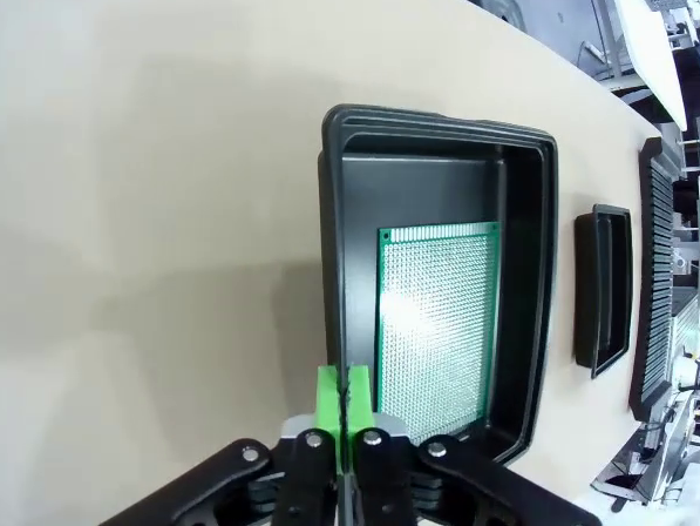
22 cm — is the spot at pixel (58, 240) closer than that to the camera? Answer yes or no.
Yes.

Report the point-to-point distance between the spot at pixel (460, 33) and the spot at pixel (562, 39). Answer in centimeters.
252.3 cm.

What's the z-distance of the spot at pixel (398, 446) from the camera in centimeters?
10.3 cm.

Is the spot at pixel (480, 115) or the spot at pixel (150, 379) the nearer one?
The spot at pixel (150, 379).

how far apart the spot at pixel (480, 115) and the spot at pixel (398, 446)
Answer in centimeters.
28.5 cm.

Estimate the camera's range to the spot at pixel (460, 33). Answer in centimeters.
30.4 cm.

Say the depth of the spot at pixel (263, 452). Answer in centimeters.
9.6 cm.

